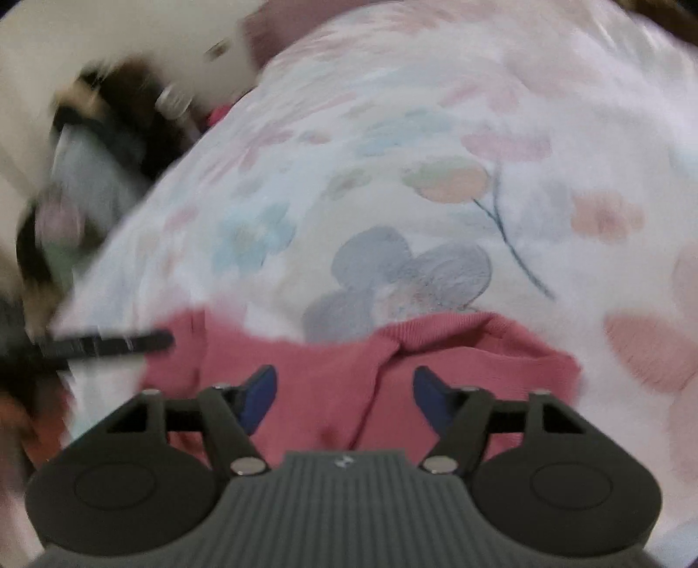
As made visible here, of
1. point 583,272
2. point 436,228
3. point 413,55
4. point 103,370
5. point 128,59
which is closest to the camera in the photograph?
point 583,272

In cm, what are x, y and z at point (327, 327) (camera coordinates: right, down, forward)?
(-1.6, 2.8, 28.0)

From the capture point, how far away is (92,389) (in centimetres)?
38.8

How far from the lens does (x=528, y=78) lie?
0.393m

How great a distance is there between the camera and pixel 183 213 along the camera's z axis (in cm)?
62.3

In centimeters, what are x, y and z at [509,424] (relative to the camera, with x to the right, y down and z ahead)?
(4.6, 3.6, 7.8)

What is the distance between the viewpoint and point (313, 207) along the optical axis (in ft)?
1.330

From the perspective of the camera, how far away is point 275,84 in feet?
3.817

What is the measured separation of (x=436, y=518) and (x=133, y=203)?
2186 millimetres

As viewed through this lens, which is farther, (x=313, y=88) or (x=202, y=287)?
(x=313, y=88)

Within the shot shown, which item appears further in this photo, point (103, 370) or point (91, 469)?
point (103, 370)

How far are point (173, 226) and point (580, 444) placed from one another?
708 mm

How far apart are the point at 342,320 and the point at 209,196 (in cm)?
49.5

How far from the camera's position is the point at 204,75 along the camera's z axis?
1.970 metres

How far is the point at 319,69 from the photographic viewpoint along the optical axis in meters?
1.043

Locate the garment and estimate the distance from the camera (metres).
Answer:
(458, 354), 0.194 metres

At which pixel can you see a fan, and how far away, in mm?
[175,100], 1804 mm

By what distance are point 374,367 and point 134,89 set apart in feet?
8.530

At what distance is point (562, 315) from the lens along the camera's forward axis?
190mm
